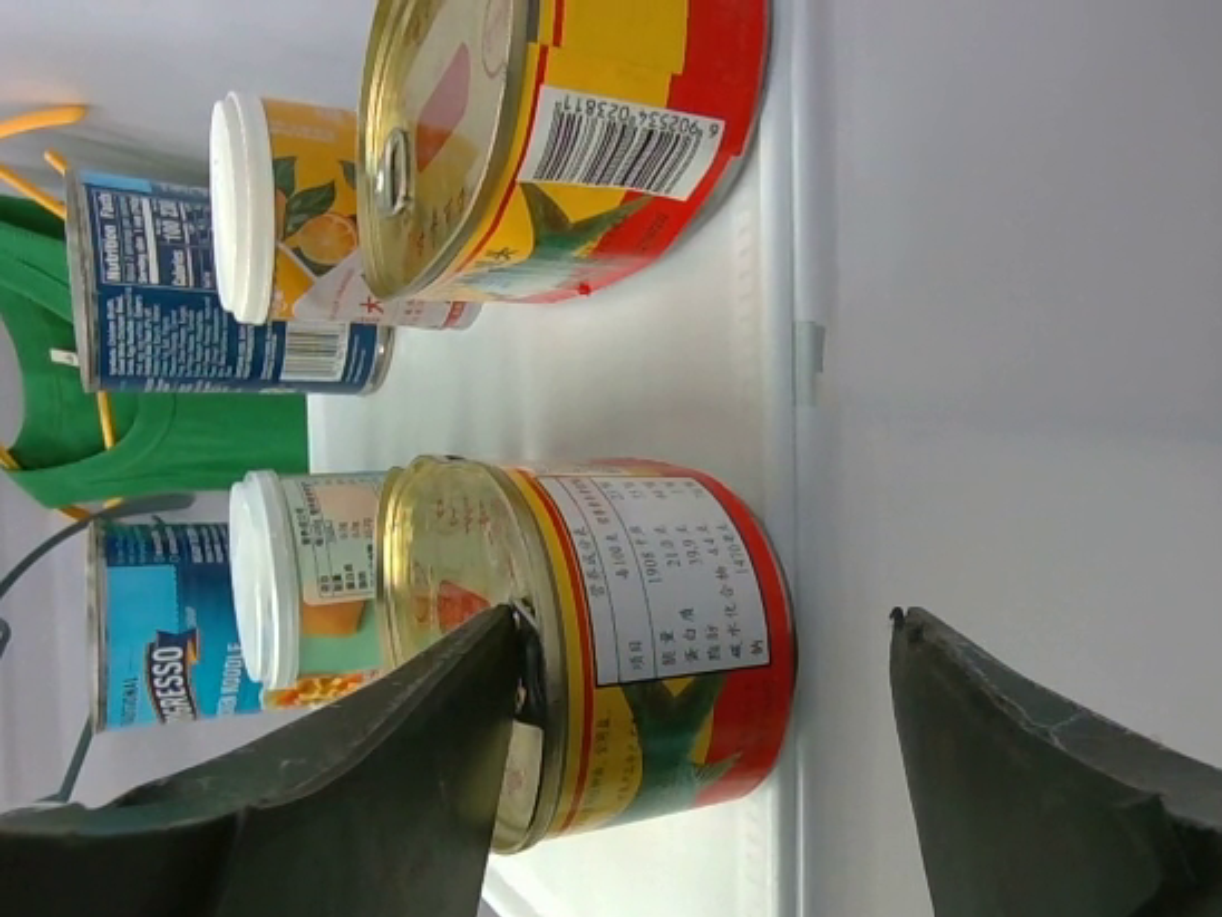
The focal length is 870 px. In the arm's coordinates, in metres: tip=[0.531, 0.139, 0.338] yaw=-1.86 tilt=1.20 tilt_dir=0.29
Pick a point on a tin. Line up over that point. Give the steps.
Tin: pixel (641, 570)
Spot straight below the gripper: (702, 636)
Gap right in the picture ≈ 0.003 m
Gap up in the picture ≈ 0.012 m
Picture right, in the arm's axes = (cos(yaw), sin(yaw)) = (cos(-1.86), sin(-1.86)) = (-0.285, -0.958)
Picture up, in the arm's axes = (-sin(yaw), cos(yaw)) = (0.958, -0.285)
Move = gap right * picture right + gap up * picture up = 0.003 * (-0.285, -0.958) + 0.012 * (0.958, -0.285) = (0.011, -0.006) m
Goal = tip + move = (0.531, 0.139) + (0.011, -0.006) = (0.542, 0.133) m
Length of the move = sqrt(0.011^2 + (-0.006)^2) = 0.013 m
Already lined up (within 0.02 m)? 0.013 < 0.02, so yes
